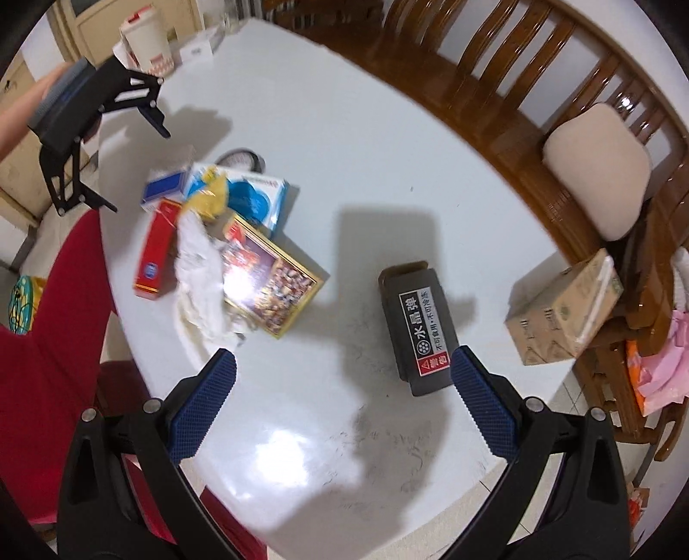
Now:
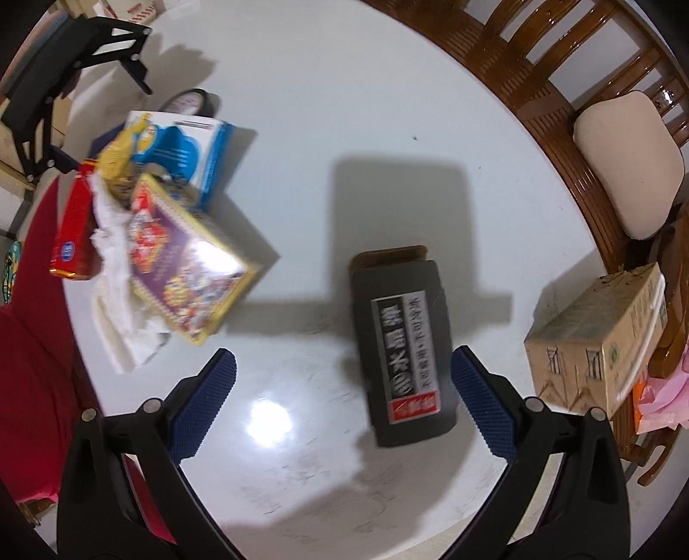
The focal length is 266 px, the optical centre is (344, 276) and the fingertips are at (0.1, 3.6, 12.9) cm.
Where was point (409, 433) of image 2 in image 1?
[433, 383]
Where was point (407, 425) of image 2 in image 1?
[431, 376]
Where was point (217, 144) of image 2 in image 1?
[281, 197]
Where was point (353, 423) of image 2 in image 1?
[392, 388]
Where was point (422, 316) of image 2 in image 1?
[430, 303]
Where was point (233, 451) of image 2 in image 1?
[303, 423]
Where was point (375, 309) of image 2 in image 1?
[401, 300]
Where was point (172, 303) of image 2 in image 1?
[260, 306]
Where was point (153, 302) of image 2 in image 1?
[242, 307]
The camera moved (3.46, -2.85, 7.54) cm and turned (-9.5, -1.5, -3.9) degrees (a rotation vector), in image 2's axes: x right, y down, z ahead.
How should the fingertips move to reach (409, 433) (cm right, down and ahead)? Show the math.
In image 1: (433, 383)
Lens distortion: too large to triangulate
Depth ≈ 12.2 cm
Right of the camera ≈ 3.5 cm
Down from the camera ≈ 8.5 cm
From the fingertips = (right, down, depth) - fingertips = (3.5, 8.5, 12.2) - (0.1, 3.6, 12.9) = (3.4, 4.9, -0.7) cm
Between the fingers? no
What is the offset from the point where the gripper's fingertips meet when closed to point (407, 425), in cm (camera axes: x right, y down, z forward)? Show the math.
In image 1: (431, 376)
Lens distortion: too large to triangulate
Depth ≈ 12.3 cm
Right of the camera ≈ 3.3 cm
Down from the camera ≈ 8.0 cm
From the fingertips = (right, down, depth) - fingertips = (3.3, 8.0, 12.3) - (0.1, 3.6, 12.9) = (3.2, 4.4, -0.6) cm
Between the fingers? no
